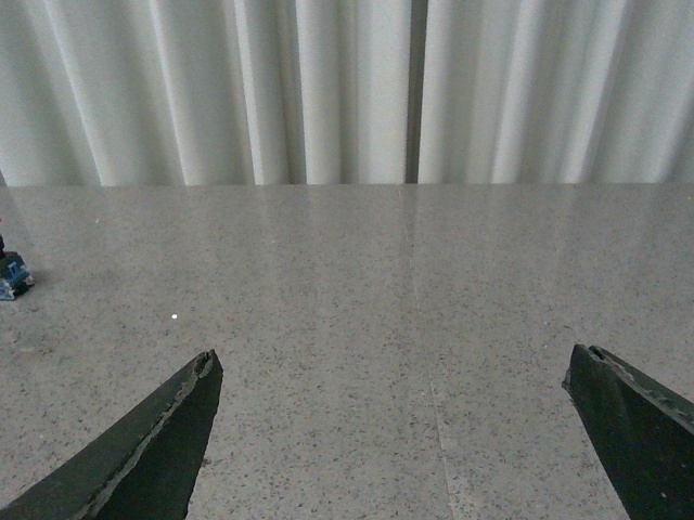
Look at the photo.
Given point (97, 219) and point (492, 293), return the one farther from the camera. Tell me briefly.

That's point (97, 219).

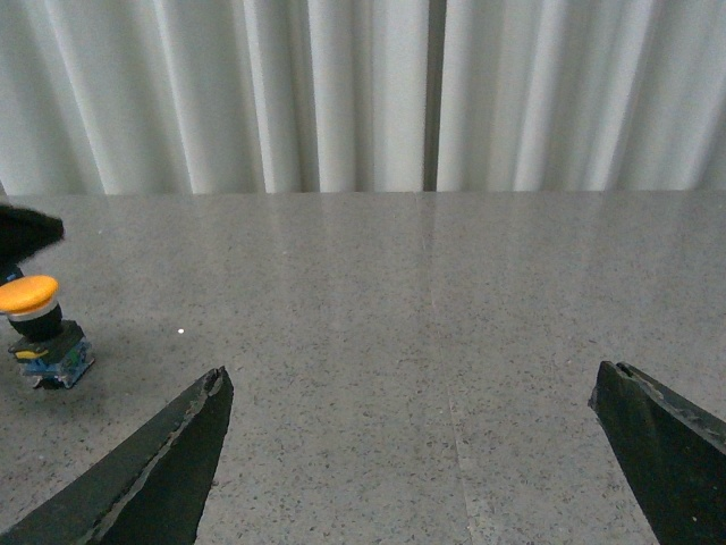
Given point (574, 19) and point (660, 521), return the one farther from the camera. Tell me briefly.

That's point (574, 19).

